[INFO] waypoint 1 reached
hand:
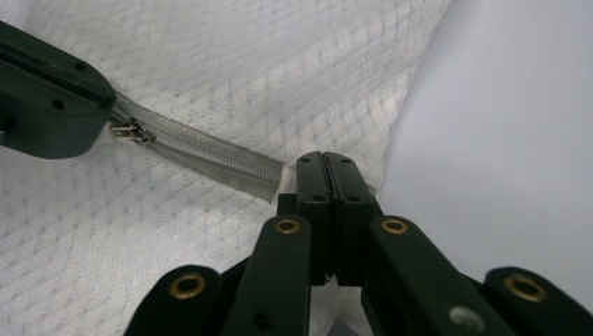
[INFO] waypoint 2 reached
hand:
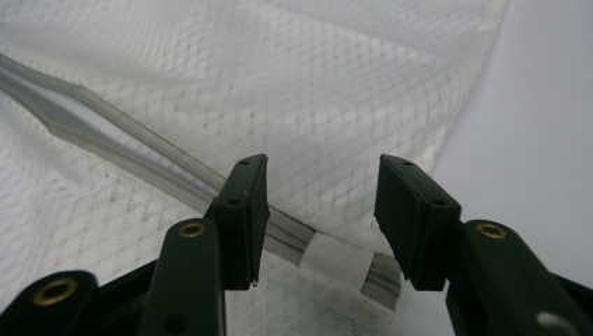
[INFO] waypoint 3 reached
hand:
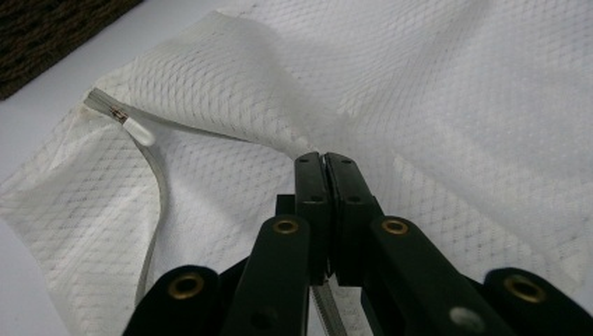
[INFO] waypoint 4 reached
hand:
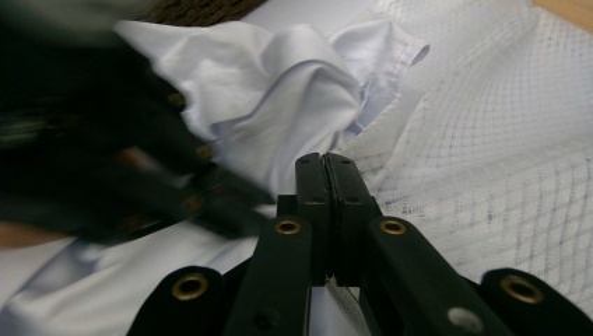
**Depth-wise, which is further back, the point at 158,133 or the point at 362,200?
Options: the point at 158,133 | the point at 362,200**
the point at 158,133

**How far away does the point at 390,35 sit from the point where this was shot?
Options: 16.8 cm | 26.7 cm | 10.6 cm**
26.7 cm

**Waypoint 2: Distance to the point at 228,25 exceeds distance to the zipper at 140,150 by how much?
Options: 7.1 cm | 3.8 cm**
3.8 cm

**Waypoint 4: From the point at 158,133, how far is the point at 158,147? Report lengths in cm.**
0.7 cm.

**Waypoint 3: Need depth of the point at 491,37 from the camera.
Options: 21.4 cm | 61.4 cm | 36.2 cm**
21.4 cm

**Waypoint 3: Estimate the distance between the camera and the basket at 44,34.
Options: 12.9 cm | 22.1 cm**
22.1 cm

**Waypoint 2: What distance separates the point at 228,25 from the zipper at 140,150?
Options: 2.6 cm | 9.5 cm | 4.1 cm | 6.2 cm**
9.5 cm

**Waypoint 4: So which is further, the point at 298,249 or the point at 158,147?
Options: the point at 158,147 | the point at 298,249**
the point at 158,147

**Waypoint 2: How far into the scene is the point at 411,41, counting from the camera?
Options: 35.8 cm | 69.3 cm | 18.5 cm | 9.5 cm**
18.5 cm

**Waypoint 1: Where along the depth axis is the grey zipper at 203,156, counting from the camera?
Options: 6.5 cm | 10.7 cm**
10.7 cm

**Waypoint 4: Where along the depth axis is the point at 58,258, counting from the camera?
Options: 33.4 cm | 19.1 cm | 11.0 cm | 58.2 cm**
19.1 cm

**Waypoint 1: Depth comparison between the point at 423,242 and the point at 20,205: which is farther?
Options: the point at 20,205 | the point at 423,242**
the point at 20,205

